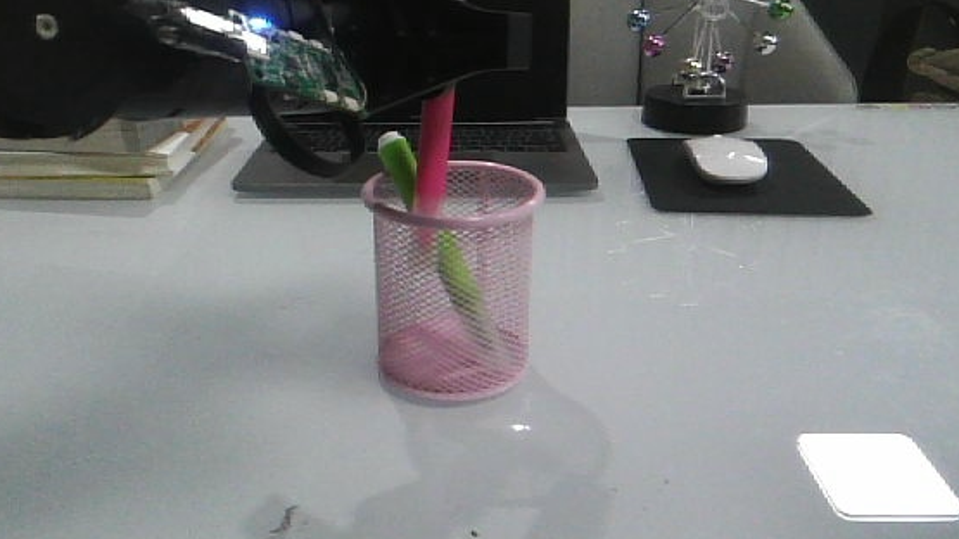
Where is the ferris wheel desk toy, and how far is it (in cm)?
(698, 99), 87.8 cm
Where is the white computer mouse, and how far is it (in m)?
(726, 159), 0.705 m
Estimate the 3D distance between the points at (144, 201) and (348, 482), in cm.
40.9
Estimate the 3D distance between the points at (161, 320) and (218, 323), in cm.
3.6
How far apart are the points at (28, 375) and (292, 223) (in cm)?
24.6
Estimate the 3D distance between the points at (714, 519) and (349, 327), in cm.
23.9
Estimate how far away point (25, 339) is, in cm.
49.0
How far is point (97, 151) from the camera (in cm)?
68.8
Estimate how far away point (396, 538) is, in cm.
34.0
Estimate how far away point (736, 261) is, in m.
0.59
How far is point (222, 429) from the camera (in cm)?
40.9
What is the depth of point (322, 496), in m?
0.36
